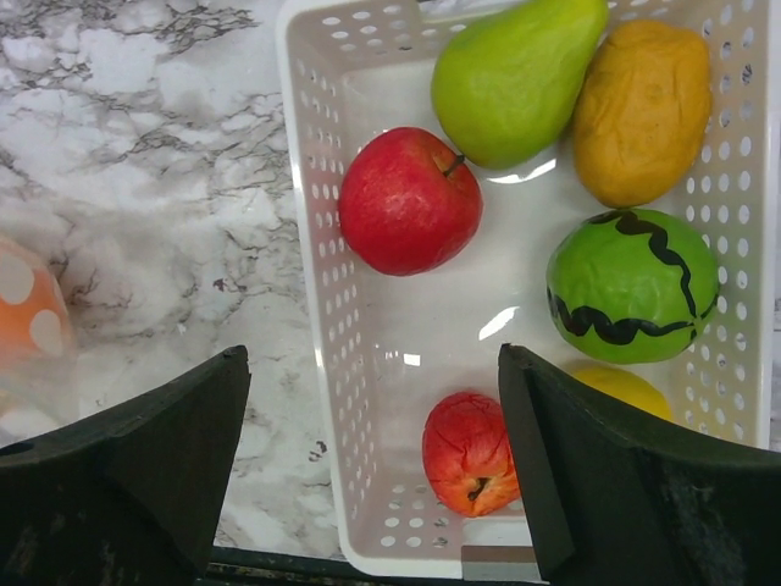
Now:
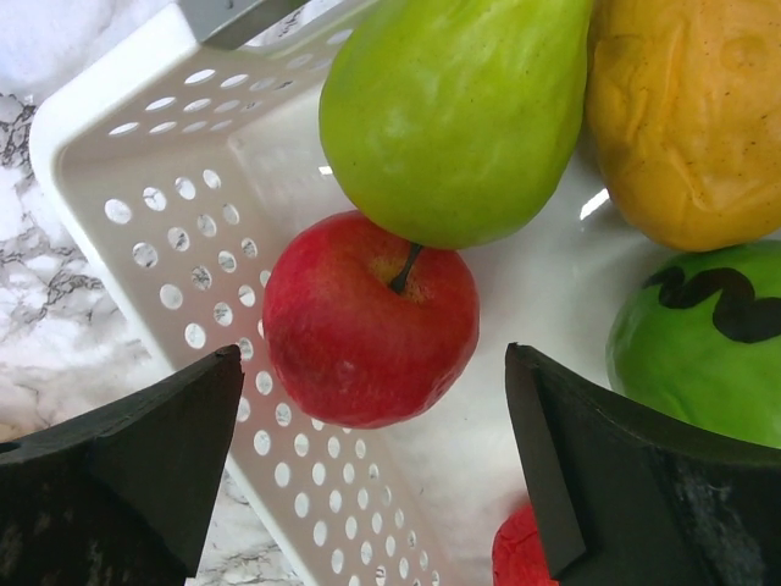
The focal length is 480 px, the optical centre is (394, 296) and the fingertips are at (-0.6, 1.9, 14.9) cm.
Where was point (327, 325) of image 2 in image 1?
[408, 169]
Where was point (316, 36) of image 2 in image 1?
[448, 20]
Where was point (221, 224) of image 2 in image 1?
[330, 116]
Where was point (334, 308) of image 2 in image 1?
[414, 161]
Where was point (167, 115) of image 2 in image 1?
[352, 26]
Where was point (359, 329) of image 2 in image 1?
[425, 178]
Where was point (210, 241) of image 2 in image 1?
[325, 119]
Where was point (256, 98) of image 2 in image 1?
[389, 48]
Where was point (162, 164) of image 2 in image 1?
[319, 61]
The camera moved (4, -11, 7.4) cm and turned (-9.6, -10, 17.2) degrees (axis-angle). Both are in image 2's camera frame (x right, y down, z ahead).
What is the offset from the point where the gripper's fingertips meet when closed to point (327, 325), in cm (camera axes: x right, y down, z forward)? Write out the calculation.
In image 1: (408, 169)
Lens distortion: small
Corrected for the turn = (408, 169) rotated by (9.6, 10, -17.2) degrees = (441, 65)
Shift in y = 65 - 325 = -260 px
Pixels from centre = 65 - 296 = -231 px
Depth = (focal length · move down - pixels from centre · move ahead) / shift = (480 · (-11) - (-231) · 7.4) / (-260) = (-5280 - (-1709.4)) / (-260) = -3570.6 / (-260) = 13.7 cm
Right of the camera = (x - centre x) · depth / focal length = (327 - 394) · 13.7 / 480 = -1.9 cm
Down from the camera = (y - centre y) · depth / focal length = (325 - 296) · 13.7 / 480 = 0.8 cm
Offset = (right, down, depth) - fingertips = (-1.9, 0.8, 13.7) - (-0.6, 1.9, 14.9) = (-1.3, -1.1, -1.2) cm
Between the fingers? maybe
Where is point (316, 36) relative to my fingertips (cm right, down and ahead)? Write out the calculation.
In image 1: (448, 20)
Lens distortion: small
Corrected for the turn = (448, 20) rotated by (9.6, 10, -17.2) degrees = (435, -124)
Shift in y = -124 - 36 = -160 px
Pixels from centre = -124 - 296 = -420 px
Depth = (focal length · move down - pixels from centre · move ahead) / shift = (480 · (-11) - (-420) · 7.4) / (-160) = (-5280 - (-3108)) / (-160) = -2172 / (-160) = 13.6 cm
Right of the camera = (x - centre x) · depth / focal length = (316 - 394) · 13.6 / 480 = -2.2 cm
Down from the camera = (y - centre y) · depth / focal length = (36 - 296) · 13.6 / 480 = -7.4 cm
Offset = (right, down, depth) - fingertips = (-2.2, -7.4, 13.6) - (-0.6, 1.9, 14.9) = (-1.6, -9.3, -1.3) cm
Between the fingers? no
